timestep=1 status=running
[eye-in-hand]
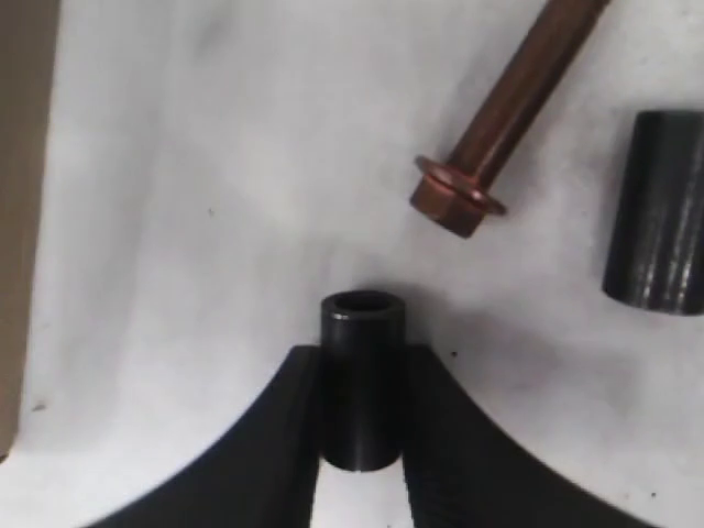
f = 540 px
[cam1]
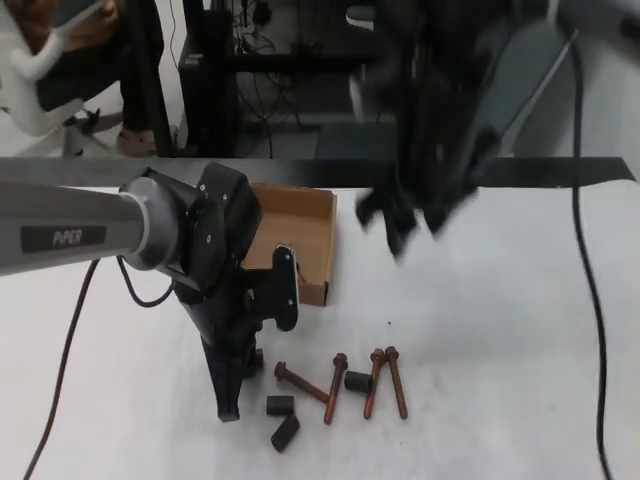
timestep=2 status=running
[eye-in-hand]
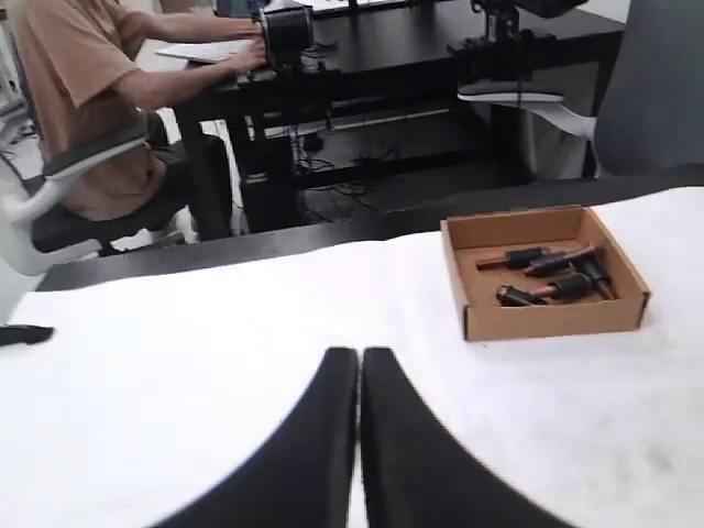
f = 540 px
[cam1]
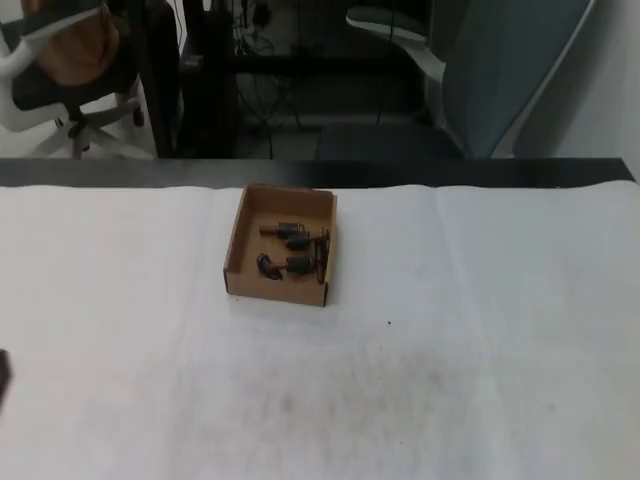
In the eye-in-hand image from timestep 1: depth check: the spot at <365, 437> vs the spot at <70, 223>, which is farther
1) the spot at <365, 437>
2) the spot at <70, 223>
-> 2
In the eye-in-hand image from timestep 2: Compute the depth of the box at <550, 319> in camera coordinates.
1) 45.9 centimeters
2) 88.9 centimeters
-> 1
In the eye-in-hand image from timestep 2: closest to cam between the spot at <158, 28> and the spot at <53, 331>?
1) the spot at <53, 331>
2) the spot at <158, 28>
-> 1
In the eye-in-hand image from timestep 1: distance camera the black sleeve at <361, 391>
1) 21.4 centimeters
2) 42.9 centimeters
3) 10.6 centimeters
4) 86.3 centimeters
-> 3
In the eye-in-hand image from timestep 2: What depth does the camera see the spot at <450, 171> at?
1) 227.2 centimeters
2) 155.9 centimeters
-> 1
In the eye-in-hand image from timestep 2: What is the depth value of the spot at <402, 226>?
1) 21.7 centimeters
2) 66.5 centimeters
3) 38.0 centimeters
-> 2
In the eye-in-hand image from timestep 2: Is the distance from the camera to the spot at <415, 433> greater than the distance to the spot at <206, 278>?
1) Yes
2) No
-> 2
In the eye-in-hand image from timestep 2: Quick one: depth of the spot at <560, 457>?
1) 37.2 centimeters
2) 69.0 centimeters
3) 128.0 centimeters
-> 1
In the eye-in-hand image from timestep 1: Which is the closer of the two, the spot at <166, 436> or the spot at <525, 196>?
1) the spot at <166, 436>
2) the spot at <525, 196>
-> 2
